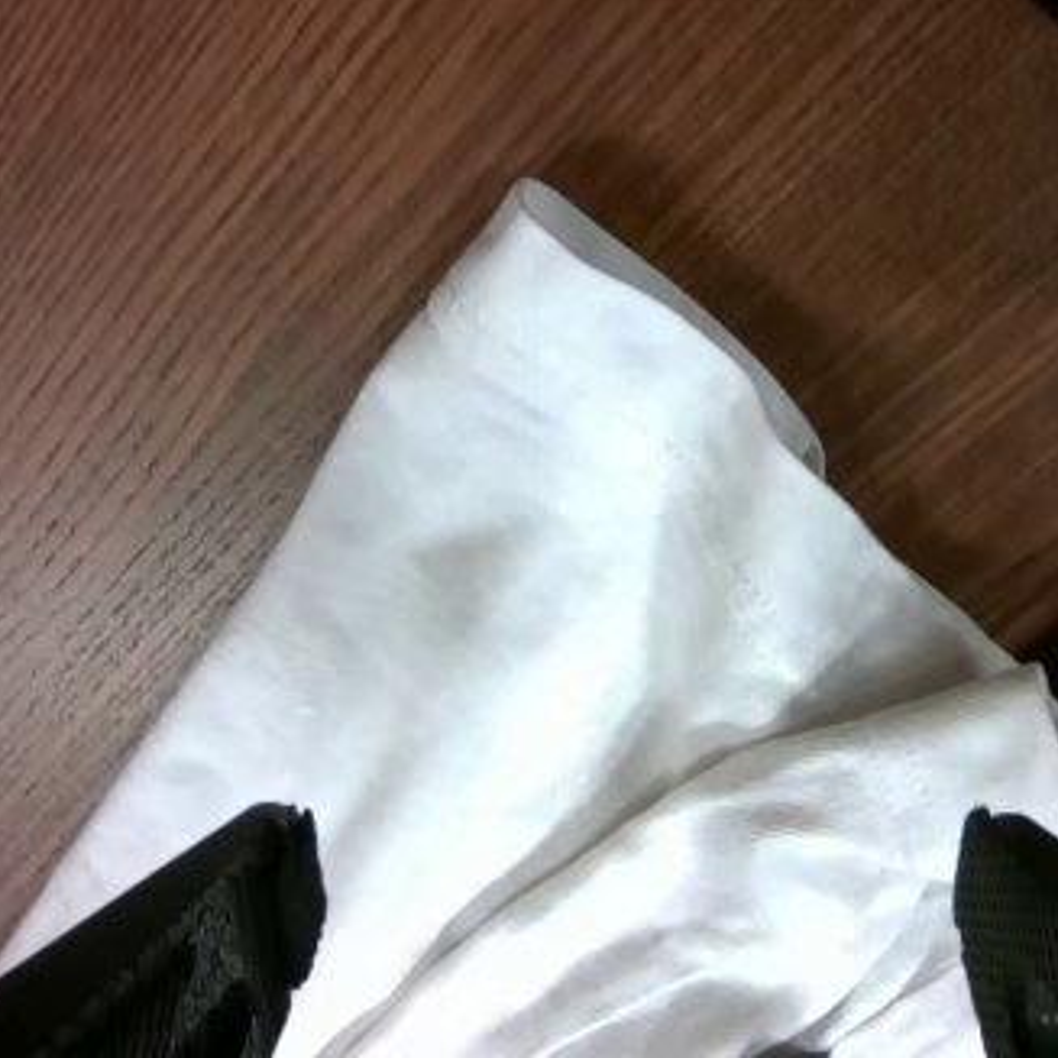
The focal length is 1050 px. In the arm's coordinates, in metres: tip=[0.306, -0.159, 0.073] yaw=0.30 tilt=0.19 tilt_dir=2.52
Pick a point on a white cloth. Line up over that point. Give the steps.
White cloth: at (635, 723)
Where the gripper would land: (695, 551)
Offset right in the picture ≈ -0.010 m
Offset up in the picture ≈ -0.032 m
Picture right, in the arm's axes = (cos(yaw), sin(yaw)) = (cos(0.30), sin(0.30)) = (0.955, 0.296)
Picture up, in the arm's axes = (-sin(yaw), cos(yaw)) = (-0.296, 0.955)
Move = offset right × picture right + offset up × picture up = -0.010 × (0.955, 0.296) + (-0.032) × (-0.296, 0.955) = (0.000, -0.034) m
Goal = tip + move = (0.306, -0.159) + (0.000, -0.034) = (0.306, -0.193) m
Distance to move = √(0.000² + (-0.034)²) = 0.034 m
Already lined up (within 0.02 m)? 0.034 ≥ 0.02, so no
